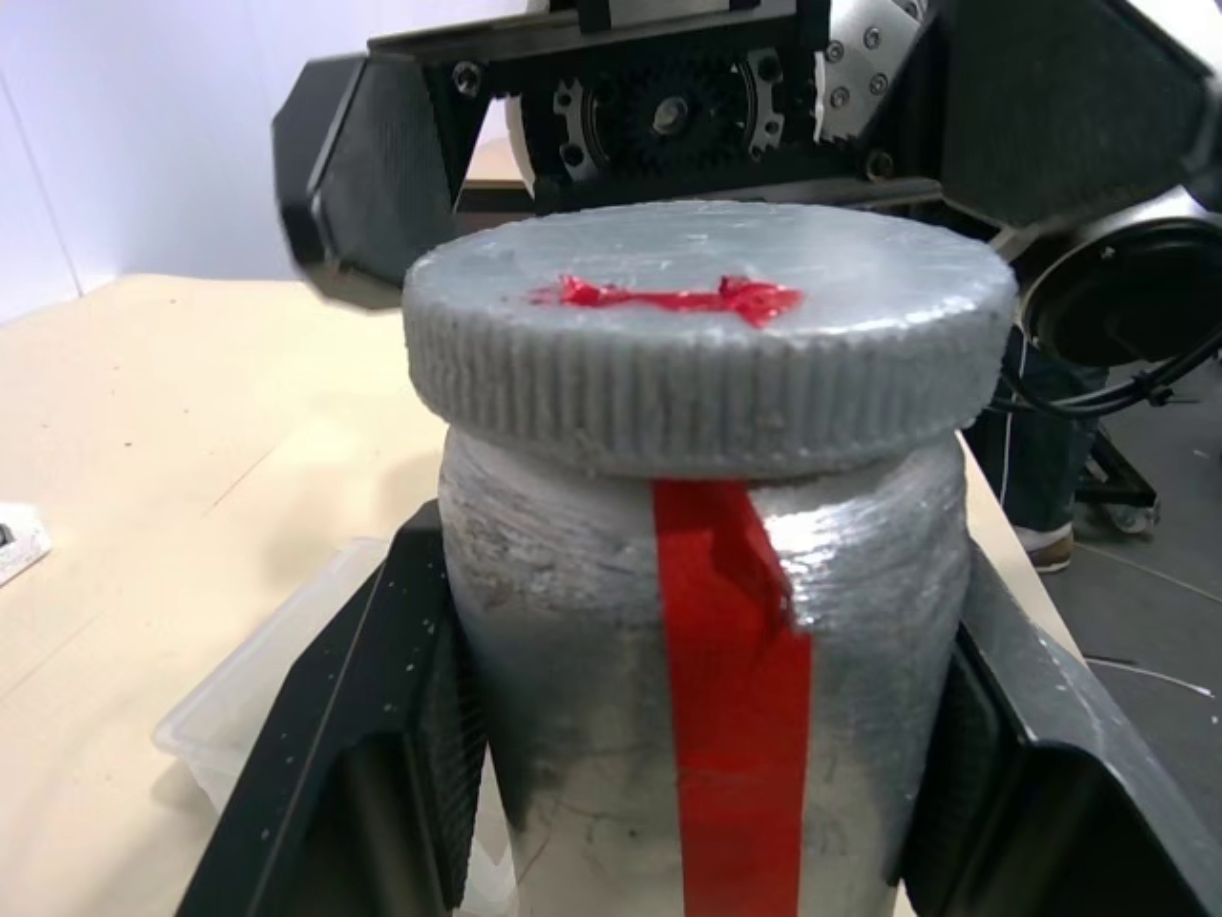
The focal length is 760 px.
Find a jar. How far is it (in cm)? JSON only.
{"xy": [695, 707], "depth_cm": 5.8}
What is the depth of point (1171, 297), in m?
0.247
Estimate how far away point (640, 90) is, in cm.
12.0
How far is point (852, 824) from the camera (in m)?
0.064
